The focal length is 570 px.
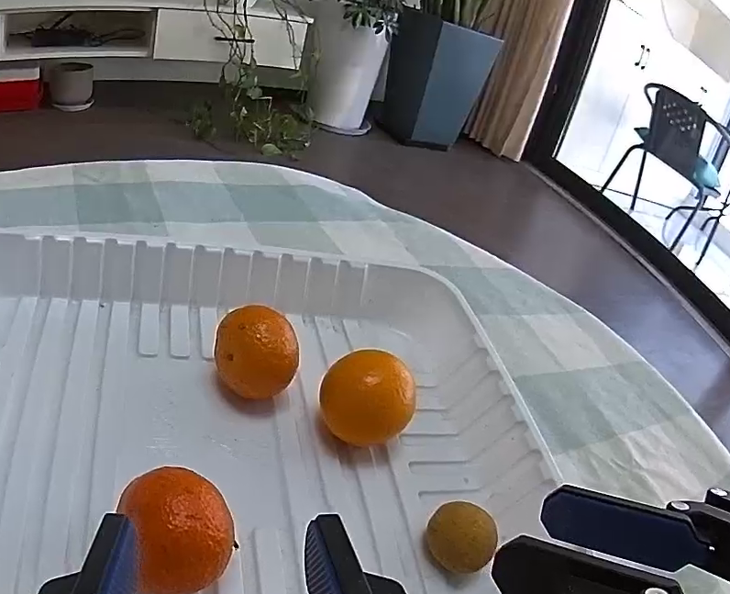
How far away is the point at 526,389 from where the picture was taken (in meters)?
0.31

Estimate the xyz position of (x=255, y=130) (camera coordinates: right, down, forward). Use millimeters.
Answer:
(-330, -543, 1762)

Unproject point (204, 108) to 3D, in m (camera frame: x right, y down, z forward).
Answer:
(-0.528, -0.678, 1.876)

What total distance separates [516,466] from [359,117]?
6.804ft

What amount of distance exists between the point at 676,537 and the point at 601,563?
4.5 centimetres

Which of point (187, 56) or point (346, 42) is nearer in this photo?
point (187, 56)

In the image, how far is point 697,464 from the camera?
1.028 ft

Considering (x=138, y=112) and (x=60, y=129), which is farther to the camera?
(x=138, y=112)

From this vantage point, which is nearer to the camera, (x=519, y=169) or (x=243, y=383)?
(x=243, y=383)

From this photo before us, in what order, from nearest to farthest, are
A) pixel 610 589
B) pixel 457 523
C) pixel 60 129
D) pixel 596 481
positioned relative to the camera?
pixel 610 589
pixel 457 523
pixel 596 481
pixel 60 129

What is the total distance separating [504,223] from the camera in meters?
1.93

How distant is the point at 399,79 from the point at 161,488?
88.47 inches

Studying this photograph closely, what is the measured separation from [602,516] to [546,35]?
8.214 feet

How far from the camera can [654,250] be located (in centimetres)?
225.9

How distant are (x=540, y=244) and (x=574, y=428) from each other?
171.2 cm

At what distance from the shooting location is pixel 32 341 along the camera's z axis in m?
0.22

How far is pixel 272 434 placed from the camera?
0.22 meters

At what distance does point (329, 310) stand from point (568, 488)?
161 millimetres

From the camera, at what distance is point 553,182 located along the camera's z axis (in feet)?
8.63

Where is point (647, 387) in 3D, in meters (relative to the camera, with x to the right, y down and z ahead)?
(0.204, 0.054, 0.363)

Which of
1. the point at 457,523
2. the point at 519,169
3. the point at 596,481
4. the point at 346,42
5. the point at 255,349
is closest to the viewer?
the point at 457,523

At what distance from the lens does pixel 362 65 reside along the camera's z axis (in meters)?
1.99

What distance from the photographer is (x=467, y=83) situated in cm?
217.9
